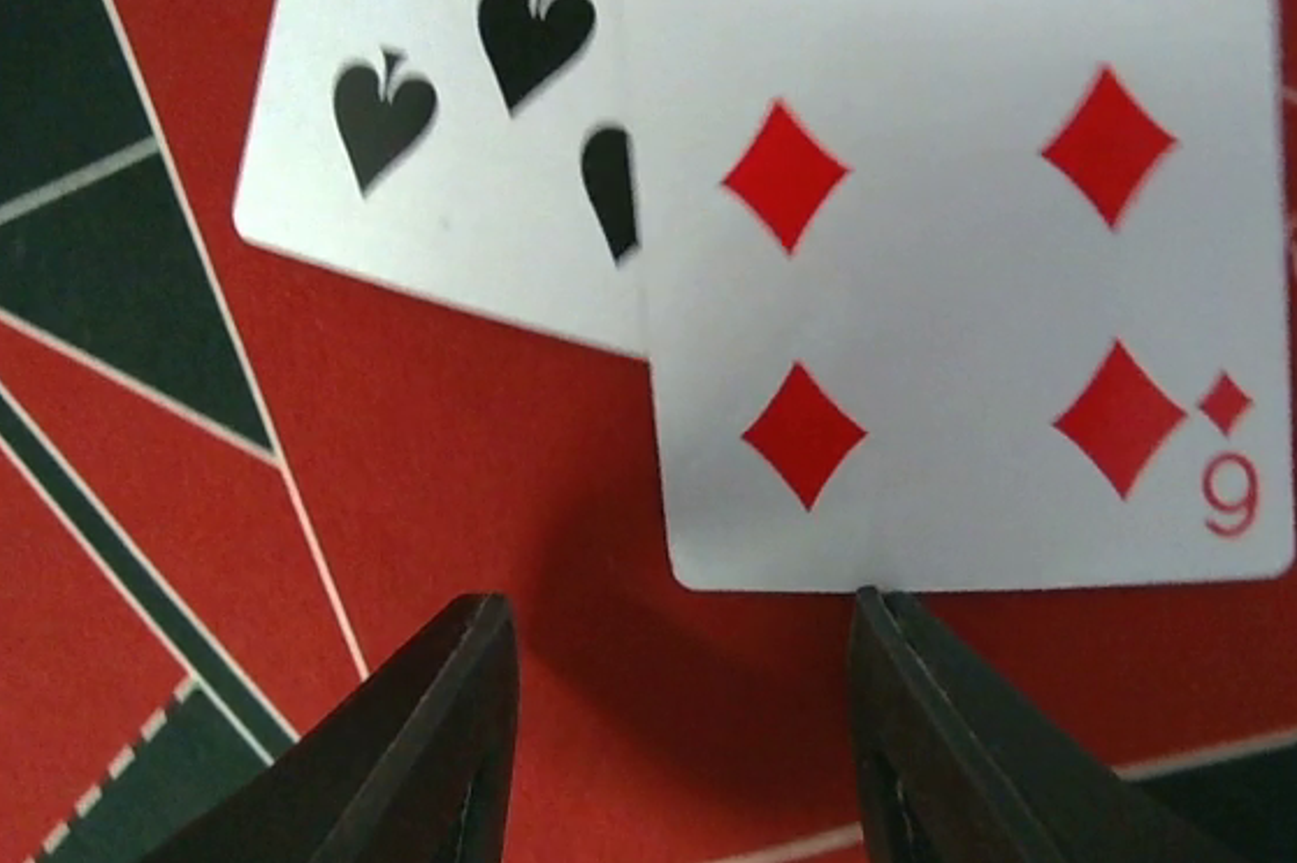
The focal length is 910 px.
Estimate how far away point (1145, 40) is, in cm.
8.5
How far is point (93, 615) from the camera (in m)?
0.11
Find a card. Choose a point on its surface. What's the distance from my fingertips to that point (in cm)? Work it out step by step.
Where the fingertips would meet: pixel (681, 646), depth ≈ 9.5 cm
Card: pixel (952, 31), depth ≈ 8.8 cm
Ahead = object depth - fingertip depth = 8.8 - 9.5 = -0.7 cm
Right of the fingertips ≈ 2.6 cm
Down from the fingertips ≈ -6.2 cm
Total distance = √(ahead² + right² + down²) = √((-0.7)² + 2.6² + (-6.2)²) = 6.8 cm
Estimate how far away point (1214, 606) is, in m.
0.09
